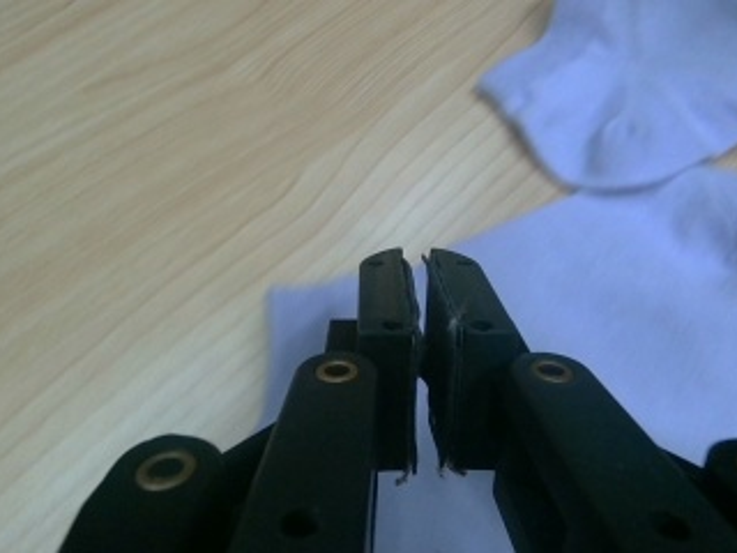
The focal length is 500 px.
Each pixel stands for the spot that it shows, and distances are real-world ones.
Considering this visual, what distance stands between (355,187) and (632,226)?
0.086 meters

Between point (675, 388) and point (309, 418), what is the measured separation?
108 millimetres

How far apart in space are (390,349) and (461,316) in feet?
0.042

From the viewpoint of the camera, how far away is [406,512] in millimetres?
119

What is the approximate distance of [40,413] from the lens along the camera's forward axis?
0.455ft

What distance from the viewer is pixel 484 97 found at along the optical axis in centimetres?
18.2

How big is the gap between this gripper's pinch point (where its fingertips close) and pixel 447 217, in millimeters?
55

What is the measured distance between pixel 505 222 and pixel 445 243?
0.020m

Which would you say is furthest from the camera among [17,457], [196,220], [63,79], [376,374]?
[63,79]

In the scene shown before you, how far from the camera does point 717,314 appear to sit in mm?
133

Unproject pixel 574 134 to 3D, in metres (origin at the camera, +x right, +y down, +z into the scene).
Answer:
(0.070, -0.048, 0.169)

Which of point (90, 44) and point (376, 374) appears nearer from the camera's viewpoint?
point (376, 374)

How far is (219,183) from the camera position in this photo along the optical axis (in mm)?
172

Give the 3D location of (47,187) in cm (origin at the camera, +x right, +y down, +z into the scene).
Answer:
(-11.4, -3.1, 17.6)

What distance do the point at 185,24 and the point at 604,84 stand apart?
171 mm

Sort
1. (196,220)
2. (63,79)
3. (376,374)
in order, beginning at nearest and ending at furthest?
(376,374) → (196,220) → (63,79)

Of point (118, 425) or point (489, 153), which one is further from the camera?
point (489, 153)

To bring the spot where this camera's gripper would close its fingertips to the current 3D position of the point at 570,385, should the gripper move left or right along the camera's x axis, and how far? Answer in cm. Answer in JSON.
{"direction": "right", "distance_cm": 1.8}

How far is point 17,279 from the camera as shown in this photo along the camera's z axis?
0.522ft

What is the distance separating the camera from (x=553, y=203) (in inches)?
6.14

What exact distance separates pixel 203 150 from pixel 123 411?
92mm

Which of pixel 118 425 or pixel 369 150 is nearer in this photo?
pixel 118 425

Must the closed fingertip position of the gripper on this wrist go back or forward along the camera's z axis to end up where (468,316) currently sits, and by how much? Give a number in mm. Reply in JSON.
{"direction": "back", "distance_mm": 35}

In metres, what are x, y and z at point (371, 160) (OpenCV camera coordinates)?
(0.001, -0.040, 0.172)

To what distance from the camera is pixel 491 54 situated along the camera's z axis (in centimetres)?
19.2

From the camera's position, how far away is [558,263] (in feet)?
0.479

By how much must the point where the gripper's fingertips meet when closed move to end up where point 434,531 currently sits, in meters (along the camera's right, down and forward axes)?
(0.006, 0.052, 0.004)
